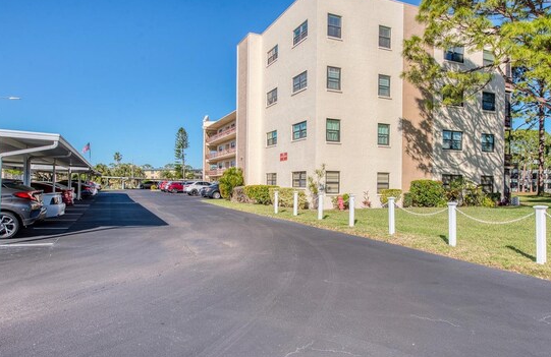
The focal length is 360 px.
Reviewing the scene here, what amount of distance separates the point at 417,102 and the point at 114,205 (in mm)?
21336

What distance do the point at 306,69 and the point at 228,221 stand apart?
1203 cm

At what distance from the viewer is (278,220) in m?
15.7

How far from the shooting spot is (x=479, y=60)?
26.1m

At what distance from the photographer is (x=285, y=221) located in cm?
1535

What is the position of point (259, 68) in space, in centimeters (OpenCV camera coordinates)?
(-128, -883, 2911)

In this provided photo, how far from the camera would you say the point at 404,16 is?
2380cm

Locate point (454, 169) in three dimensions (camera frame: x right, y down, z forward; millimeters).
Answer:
(12646, -648, 25002)

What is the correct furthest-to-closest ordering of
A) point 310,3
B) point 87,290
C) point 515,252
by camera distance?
point 310,3, point 515,252, point 87,290

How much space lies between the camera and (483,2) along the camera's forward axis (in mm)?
16363

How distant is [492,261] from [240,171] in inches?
954

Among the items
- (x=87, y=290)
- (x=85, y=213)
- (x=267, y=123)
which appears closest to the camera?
(x=87, y=290)

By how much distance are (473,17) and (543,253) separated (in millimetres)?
14082

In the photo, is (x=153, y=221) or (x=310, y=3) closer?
(x=153, y=221)

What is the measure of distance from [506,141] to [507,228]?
28163 mm

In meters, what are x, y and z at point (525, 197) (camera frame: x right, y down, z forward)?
(24.23, 1.87, 34.17)

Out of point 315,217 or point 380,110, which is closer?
point 315,217

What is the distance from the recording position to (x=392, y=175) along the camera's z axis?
23.1 m

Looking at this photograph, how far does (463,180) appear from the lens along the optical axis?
2451 centimetres

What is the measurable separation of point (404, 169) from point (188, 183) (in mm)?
30175

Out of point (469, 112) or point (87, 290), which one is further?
point (469, 112)

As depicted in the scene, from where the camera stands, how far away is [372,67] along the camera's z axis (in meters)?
22.7

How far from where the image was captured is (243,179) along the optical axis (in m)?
29.7
